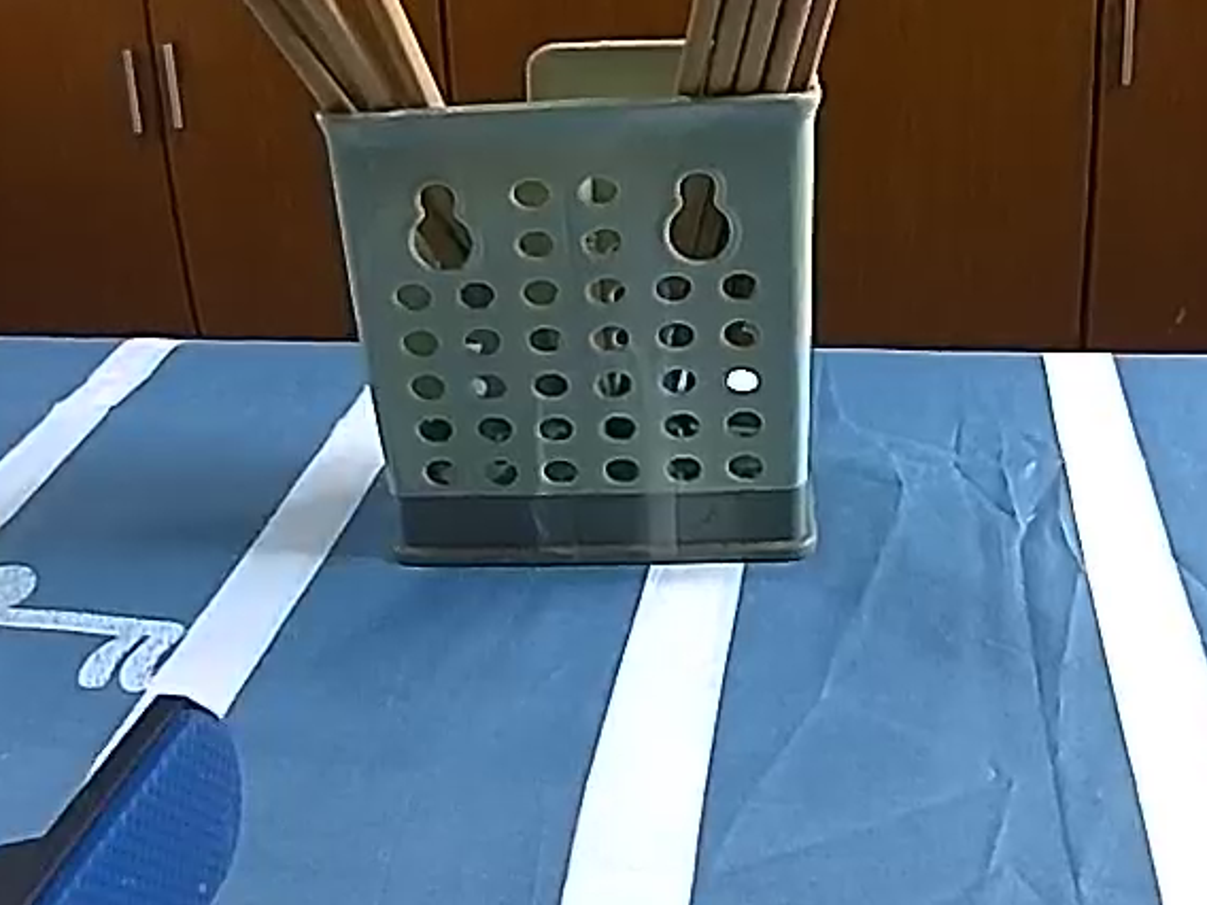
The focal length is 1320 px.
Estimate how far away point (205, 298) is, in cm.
159.1
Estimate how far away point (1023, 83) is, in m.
1.49
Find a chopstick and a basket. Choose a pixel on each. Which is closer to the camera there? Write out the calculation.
Chopstick: at (392, 39), depth ≈ 31.7 cm
Basket: at (581, 270), depth ≈ 35.3 cm
Comparison: 31.7 < 35.3
Closer: chopstick
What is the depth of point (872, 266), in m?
1.58
